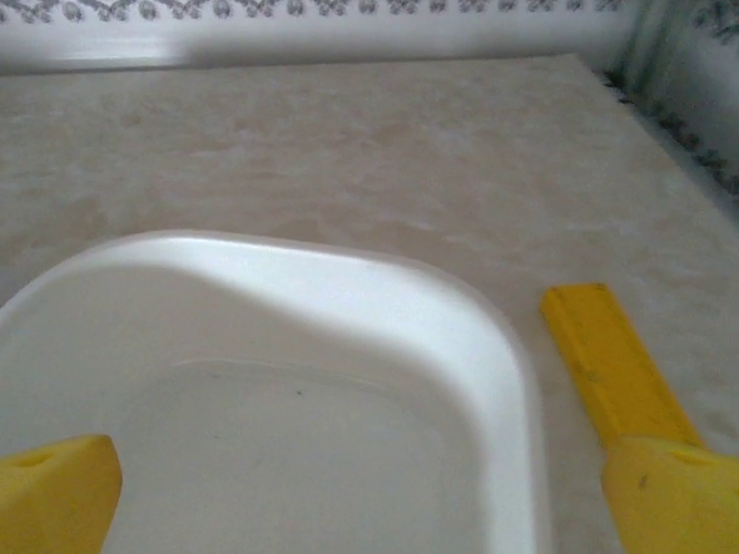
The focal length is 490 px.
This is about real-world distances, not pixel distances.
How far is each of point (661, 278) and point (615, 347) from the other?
0.242 ft

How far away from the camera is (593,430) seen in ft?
0.645

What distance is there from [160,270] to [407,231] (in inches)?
5.57

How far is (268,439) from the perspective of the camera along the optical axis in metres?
0.188

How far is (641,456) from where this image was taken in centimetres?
8.4

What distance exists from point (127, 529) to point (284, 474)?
55 mm

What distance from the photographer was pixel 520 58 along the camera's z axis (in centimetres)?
43.7

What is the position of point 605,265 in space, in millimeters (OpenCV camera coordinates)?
(125, -6, 261)

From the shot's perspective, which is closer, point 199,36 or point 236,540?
point 236,540

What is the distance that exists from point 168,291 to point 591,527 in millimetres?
173

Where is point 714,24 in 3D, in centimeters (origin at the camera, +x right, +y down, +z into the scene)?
(26.9, -19.7, 38.5)

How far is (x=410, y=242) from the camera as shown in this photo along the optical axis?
0.884ft

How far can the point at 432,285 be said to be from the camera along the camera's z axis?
16.2cm

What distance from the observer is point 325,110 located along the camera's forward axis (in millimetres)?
366

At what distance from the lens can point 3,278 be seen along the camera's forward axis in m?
0.244

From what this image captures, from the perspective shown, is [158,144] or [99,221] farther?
[158,144]

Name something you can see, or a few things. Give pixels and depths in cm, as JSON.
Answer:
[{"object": "white tray", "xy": [272, 445], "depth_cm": 18.7}]

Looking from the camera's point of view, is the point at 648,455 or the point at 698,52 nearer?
the point at 648,455
